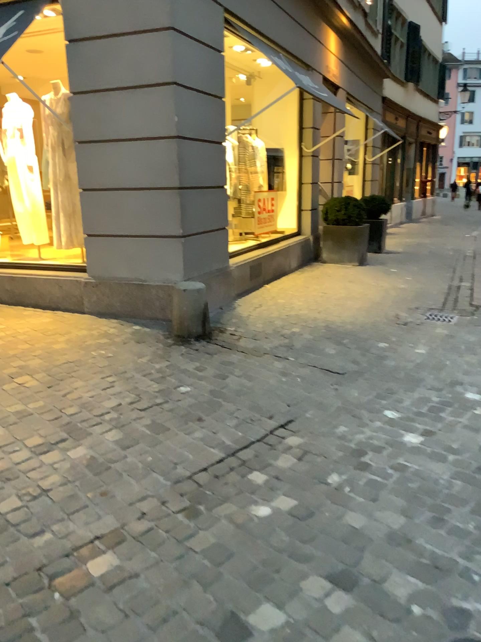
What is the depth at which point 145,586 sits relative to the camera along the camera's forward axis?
172 cm

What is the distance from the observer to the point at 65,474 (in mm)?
2418

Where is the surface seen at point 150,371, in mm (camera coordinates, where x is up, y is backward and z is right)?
(-395, -3660, -615)

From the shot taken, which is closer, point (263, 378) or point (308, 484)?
point (308, 484)

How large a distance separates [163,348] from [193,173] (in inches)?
63.6

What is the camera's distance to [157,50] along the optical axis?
4.30 m

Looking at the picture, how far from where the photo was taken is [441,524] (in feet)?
6.56

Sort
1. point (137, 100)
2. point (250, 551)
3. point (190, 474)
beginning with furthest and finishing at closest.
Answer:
1. point (137, 100)
2. point (190, 474)
3. point (250, 551)

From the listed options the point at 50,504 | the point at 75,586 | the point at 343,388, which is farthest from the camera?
the point at 343,388

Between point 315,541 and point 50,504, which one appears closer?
point 315,541

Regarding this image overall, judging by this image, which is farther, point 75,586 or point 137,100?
point 137,100

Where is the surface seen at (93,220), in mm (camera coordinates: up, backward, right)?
(850, -4840, -1340)

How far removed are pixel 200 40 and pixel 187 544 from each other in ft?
13.4

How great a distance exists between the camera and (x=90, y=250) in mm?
4949

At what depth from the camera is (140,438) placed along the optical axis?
2.74 metres

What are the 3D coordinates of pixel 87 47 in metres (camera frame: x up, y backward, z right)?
(2.23, -4.45, -1.27)

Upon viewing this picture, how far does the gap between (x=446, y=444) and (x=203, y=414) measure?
1.30 m

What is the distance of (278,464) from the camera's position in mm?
2498

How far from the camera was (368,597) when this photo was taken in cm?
165

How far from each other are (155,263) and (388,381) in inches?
91.3

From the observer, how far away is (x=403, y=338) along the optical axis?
14.3 ft

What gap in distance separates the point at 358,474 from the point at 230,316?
2750 millimetres

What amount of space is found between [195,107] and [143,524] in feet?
11.8
